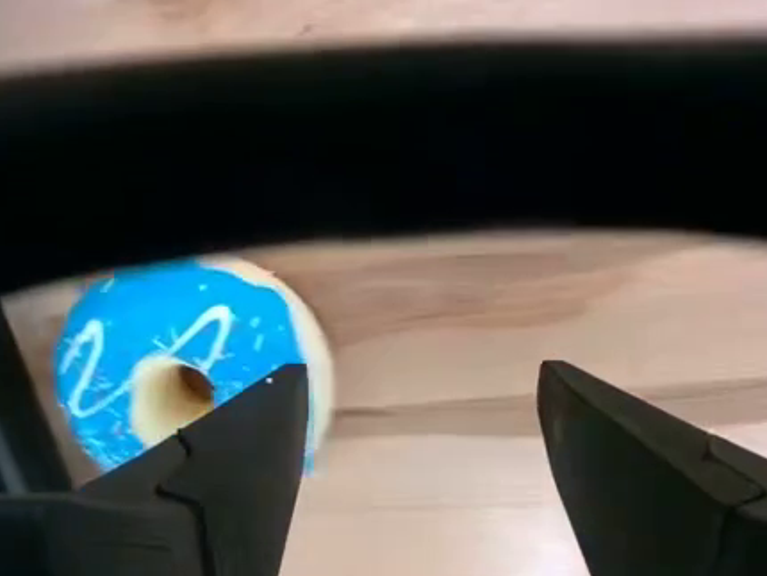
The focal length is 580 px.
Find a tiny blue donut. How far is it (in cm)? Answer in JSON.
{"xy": [206, 314], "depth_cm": 16.7}
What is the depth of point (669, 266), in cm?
16.4
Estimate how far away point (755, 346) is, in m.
0.168
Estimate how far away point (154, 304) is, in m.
0.171
